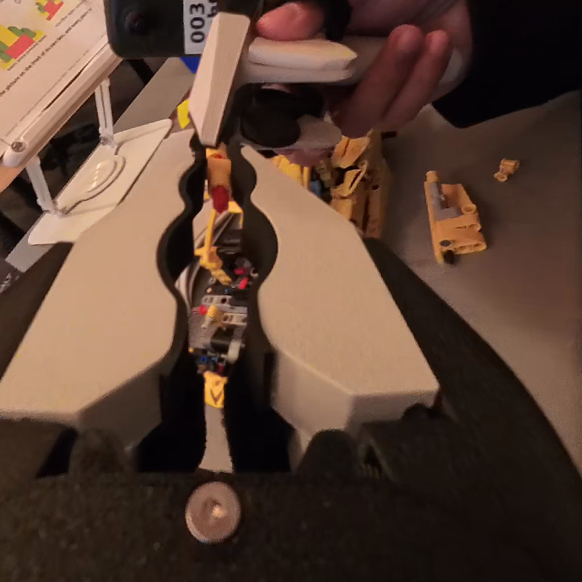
Weighing the grey counter located at x=505, y=316 against the red pin located at x=221, y=200 for camera distance, the nearer is the red pin.
Between the point at x=153, y=167 and the point at x=54, y=361, the one lying at greater depth is the point at x=153, y=167.
The point at x=285, y=109 appears at a camera distance of 0.195 m.
